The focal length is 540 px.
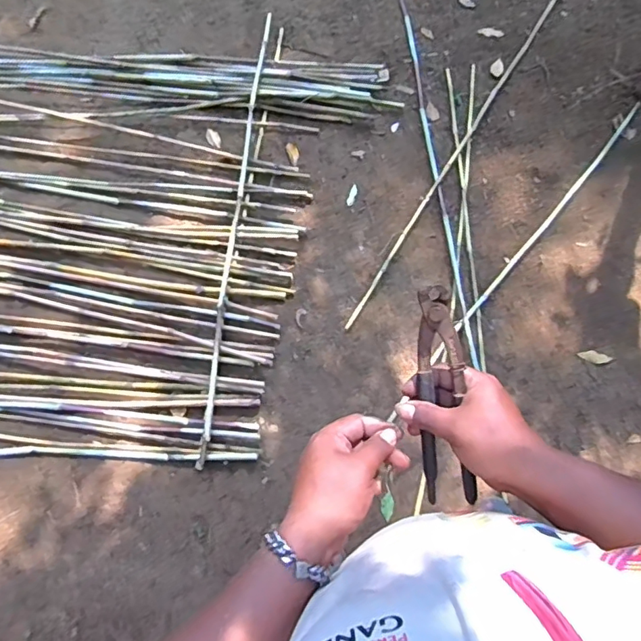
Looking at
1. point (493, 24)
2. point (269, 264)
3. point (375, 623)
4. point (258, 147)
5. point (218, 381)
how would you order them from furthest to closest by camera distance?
1. point (493, 24)
2. point (258, 147)
3. point (269, 264)
4. point (218, 381)
5. point (375, 623)

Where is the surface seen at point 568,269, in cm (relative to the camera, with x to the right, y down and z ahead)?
(75.0, -15.4, 163.6)

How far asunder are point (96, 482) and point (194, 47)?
5.115 ft

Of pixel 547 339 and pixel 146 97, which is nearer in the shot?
pixel 547 339

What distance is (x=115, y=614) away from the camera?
4.224 ft

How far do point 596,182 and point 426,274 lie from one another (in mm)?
641

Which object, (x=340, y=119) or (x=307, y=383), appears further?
(x=340, y=119)

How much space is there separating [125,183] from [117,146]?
0.143 meters

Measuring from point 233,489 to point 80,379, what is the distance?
52.1 cm

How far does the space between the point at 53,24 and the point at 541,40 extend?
181.3cm

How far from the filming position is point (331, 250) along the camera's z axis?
1654mm

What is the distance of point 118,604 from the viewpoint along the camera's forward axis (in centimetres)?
129.5

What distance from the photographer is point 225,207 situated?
1683 millimetres

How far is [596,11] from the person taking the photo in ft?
6.710

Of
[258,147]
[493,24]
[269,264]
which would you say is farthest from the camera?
[493,24]

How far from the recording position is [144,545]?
133.9 cm

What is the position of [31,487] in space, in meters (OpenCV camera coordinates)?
(-0.740, 0.429, 1.385)

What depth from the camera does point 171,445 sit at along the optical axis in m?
1.414

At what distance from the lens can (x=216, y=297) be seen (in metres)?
1.553

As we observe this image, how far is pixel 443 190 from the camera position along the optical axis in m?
1.714

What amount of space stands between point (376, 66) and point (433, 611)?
1.969m

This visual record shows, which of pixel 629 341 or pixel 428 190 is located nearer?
pixel 629 341

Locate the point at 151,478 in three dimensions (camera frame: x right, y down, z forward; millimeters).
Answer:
(-434, 405, 1386)
